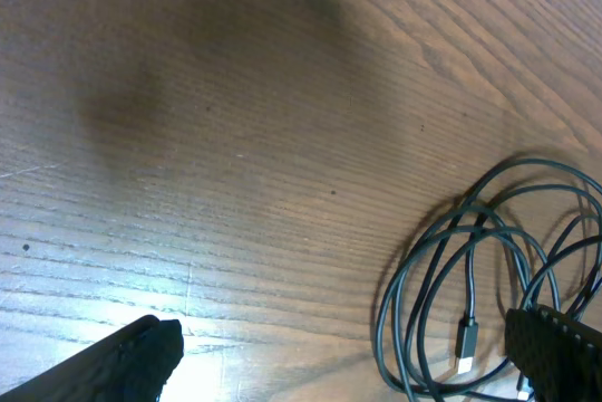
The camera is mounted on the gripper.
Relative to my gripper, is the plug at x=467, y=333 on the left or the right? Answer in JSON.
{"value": "right"}
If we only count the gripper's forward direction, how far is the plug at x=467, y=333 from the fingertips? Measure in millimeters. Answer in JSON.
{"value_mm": 129}
